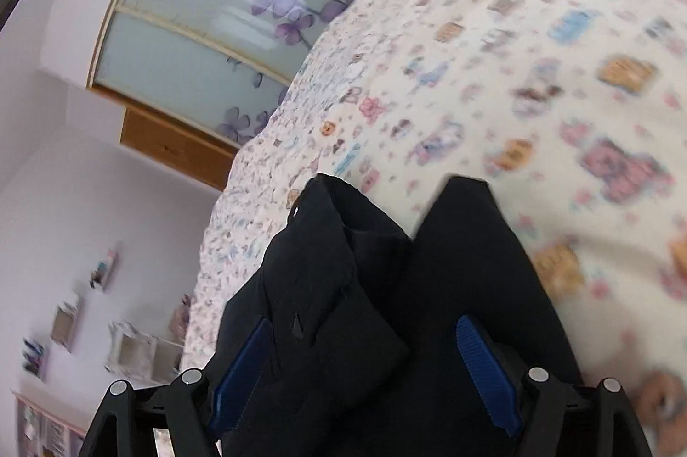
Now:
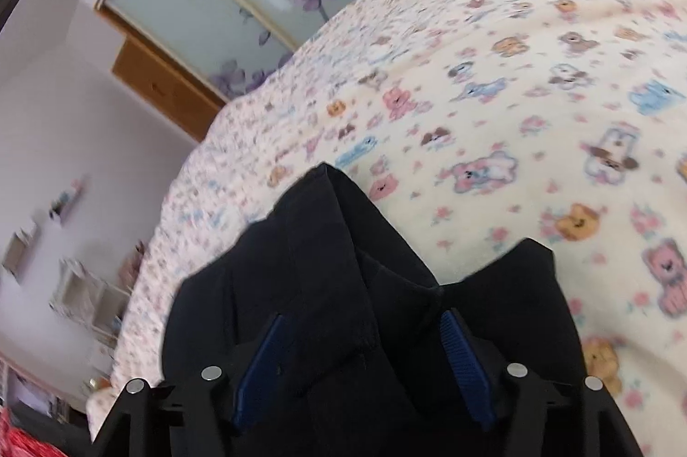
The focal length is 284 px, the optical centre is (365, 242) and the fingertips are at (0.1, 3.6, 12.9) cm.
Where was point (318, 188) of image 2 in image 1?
[316, 194]
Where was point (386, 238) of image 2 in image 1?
[371, 215]
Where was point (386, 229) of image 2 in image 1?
[372, 210]
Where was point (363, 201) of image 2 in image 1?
[356, 196]
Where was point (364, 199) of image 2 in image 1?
[357, 194]
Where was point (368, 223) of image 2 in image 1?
[357, 208]
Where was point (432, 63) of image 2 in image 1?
[391, 67]
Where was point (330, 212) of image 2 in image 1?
[328, 206]
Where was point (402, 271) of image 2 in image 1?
[375, 230]
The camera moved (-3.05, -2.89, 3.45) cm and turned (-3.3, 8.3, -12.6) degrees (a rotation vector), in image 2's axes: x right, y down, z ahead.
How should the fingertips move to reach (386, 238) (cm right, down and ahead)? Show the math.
Match in image 1: (371, 215)
Lens distortion: small
Corrected for the turn = (371, 215) rotated by (3.3, -8.3, 12.6) degrees = (338, 196)
Disparity in x = 338 - 386 = -48 px
Pixels from centre = 338 - 365 = -27 px
Depth = (focal length * move right - pixels from centre * move ahead) / disparity = (284 * (-3.05) - (-27) * 3.45) / (-48) = (-866.2 - (-93.15)) / (-48) = -773.05 / (-48) = 16.1 cm
Right of the camera = (x - centre x) * depth / focal length = (386 - 365) * 16.1 / 284 = 1.2 cm
Down from the camera = (y - centre y) * depth / focal length = (238 - 242) * 16.1 / 284 = -0.2 cm
Offset = (right, down, depth) - fingertips = (1.2, -0.2, 16.1) - (0.1, 3.6, 12.9) = (1.1, -3.8, 3.2) cm
Would closing now pinch that exact spot? no
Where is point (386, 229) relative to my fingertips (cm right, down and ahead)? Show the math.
Match in image 1: (372, 210)
Lens distortion: small
Corrected for the turn = (372, 210) rotated by (3.3, -8.3, 12.6) degrees = (340, 191)
Disparity in x = 340 - 386 = -46 px
Pixels from centre = 340 - 365 = -25 px
Depth = (focal length * move right - pixels from centre * move ahead) / disparity = (284 * (-3.05) - (-25) * 3.45) / (-46) = (-866.2 - (-86.25)) / (-46) = -779.95 / (-46) = 17.0 cm
Right of the camera = (x - centre x) * depth / focal length = (386 - 365) * 17.0 / 284 = 1.3 cm
Down from the camera = (y - centre y) * depth / focal length = (229 - 242) * 17.0 / 284 = -0.8 cm
Offset = (right, down, depth) - fingertips = (1.3, -0.8, 17.0) - (0.1, 3.6, 12.9) = (1.2, -4.4, 4.1) cm
Would closing now pinch that exact spot? no
